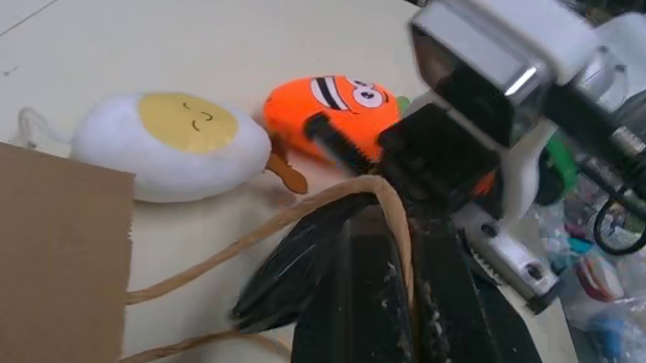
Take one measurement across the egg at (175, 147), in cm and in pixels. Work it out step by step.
Actual span ≈ 10.4 cm
Edges: (71, 147), (271, 147)
Span in pixels = 271 − 71 = 200 px
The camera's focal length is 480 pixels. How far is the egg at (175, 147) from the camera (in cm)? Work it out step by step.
Depth = focal length × actual span / span in pixels = 480 × 10.4 / 200 = 25.0 cm
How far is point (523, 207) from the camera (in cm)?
22.0
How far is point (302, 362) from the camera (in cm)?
6.2
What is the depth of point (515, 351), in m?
0.062
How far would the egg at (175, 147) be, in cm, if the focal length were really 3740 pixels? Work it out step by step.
Depth = focal length × actual span / span in pixels = 3740 × 10.4 / 200 = 194.5 cm
